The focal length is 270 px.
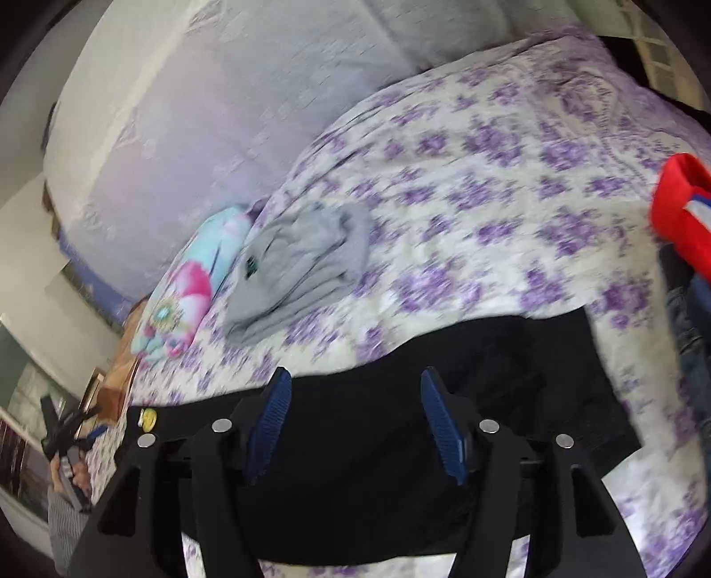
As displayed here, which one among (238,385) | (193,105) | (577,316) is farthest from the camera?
(193,105)

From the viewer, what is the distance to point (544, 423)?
0.379 feet

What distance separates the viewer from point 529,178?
0.274 m

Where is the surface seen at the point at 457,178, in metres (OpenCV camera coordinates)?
(0.143, -0.179, 0.344)

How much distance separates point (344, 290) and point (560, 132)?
39.3 centimetres

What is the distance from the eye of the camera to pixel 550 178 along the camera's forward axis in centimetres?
25.2

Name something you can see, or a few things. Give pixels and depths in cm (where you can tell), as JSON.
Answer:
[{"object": "pants", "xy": [365, 454], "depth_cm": 17.7}, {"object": "red garment", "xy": [682, 214]}]

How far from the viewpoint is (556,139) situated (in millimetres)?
259

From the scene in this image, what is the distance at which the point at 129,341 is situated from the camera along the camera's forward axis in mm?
755

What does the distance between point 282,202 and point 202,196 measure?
1.054 ft

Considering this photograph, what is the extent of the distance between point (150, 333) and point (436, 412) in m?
0.664

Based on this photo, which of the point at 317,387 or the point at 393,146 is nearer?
the point at 317,387

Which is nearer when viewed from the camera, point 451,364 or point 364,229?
point 451,364

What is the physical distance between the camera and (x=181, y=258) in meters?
0.627

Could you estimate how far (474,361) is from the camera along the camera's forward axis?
176 mm

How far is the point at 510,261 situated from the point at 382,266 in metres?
0.148

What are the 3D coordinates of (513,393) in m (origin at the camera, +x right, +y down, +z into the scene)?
(0.094, 0.054, 0.140)

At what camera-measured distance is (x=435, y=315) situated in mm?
230
